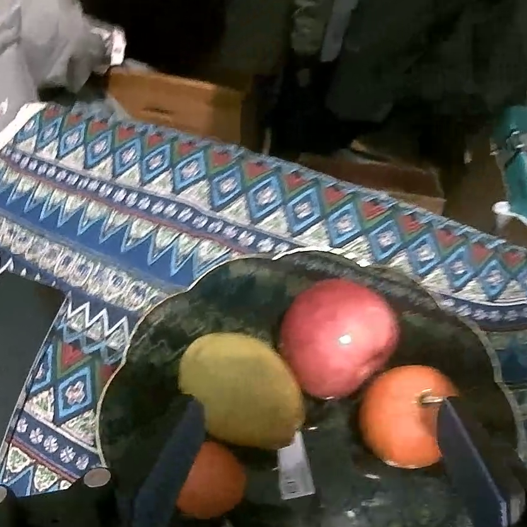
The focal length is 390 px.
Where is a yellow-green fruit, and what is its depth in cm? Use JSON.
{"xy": [245, 388], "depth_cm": 19.5}
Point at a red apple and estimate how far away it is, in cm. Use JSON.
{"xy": [340, 328], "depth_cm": 21.4}
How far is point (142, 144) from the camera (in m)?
0.320
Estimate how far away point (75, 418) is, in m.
0.212
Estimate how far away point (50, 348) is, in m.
0.230
